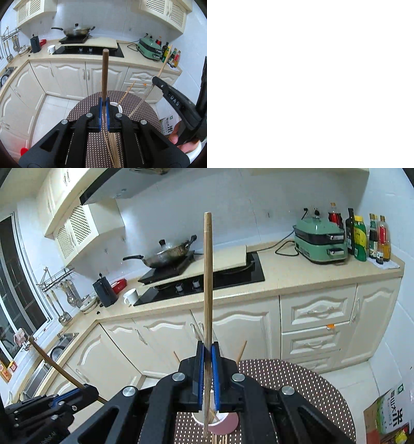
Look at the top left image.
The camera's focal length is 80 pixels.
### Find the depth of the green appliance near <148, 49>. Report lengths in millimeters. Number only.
711

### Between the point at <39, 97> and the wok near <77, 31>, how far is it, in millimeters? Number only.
1092

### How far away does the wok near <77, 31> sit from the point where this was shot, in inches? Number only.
25.4

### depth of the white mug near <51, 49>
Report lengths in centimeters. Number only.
67.2

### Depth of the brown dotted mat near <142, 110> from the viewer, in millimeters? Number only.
431

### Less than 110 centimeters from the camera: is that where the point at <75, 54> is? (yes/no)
Yes

